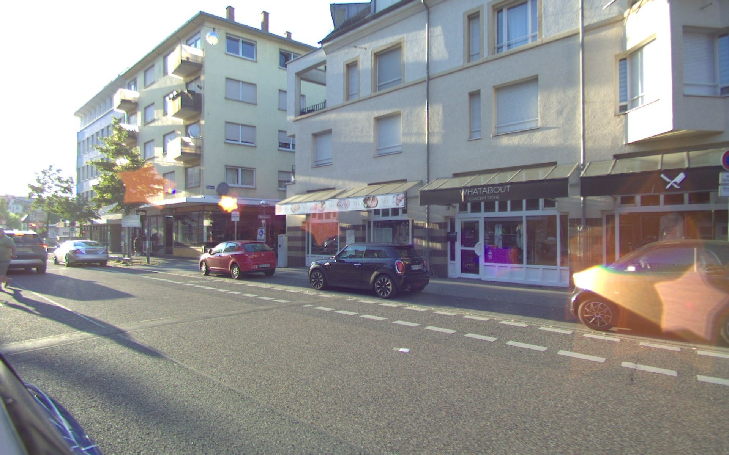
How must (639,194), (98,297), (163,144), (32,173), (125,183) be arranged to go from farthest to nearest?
(32,173)
(163,144)
(125,183)
(639,194)
(98,297)

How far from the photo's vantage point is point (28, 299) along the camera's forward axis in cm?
886

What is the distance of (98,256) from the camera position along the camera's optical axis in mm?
20296

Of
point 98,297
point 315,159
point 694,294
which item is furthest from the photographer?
point 315,159

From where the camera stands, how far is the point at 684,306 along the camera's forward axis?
19.0ft

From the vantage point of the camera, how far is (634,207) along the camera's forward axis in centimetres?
1032

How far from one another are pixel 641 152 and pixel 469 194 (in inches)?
179

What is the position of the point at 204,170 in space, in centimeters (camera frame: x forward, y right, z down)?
(2593, -1054, -369)

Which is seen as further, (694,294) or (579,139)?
(579,139)

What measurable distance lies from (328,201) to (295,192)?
408cm

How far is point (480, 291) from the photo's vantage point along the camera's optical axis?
35.8ft

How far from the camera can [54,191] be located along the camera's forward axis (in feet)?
124

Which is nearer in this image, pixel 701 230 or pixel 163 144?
pixel 701 230

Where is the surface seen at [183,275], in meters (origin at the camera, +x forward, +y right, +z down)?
(16.53, -7.63, 2.09)

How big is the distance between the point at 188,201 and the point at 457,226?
57.0 feet

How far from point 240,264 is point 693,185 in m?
13.3

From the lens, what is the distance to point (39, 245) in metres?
14.7

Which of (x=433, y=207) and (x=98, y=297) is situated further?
(x=433, y=207)

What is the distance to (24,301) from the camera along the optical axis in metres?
8.58

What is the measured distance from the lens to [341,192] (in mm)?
17314

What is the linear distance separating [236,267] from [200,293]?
12.7ft

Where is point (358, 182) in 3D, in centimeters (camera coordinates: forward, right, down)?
(1658, -1, -187)

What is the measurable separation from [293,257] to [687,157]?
1556 cm
